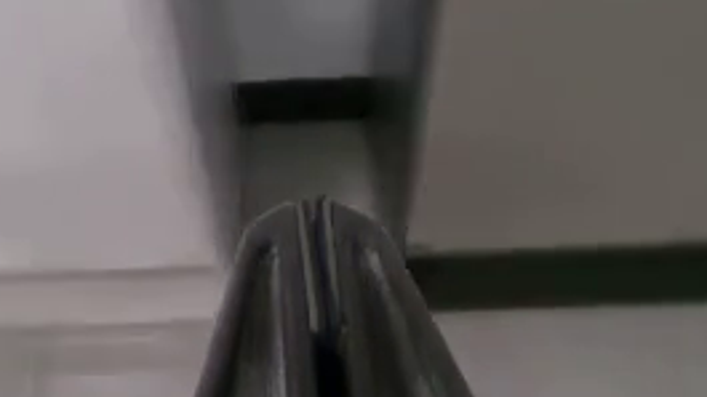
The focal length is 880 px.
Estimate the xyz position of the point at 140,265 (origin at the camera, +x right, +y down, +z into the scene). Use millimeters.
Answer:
(-265, 82, 1053)

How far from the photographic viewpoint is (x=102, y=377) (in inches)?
39.60

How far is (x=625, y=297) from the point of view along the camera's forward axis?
1.114 m

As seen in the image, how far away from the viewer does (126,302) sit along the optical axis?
1.040 m

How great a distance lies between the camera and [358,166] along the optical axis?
1.214 meters

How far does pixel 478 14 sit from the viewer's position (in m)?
0.768

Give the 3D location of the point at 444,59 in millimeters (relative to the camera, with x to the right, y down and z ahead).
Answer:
(78, -124, 823)

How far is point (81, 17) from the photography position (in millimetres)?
690

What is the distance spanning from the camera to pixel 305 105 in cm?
123.0

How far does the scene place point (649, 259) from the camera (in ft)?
3.716

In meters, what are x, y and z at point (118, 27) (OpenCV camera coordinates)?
(-0.191, -0.137, 0.702)

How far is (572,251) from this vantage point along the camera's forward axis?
1127 mm
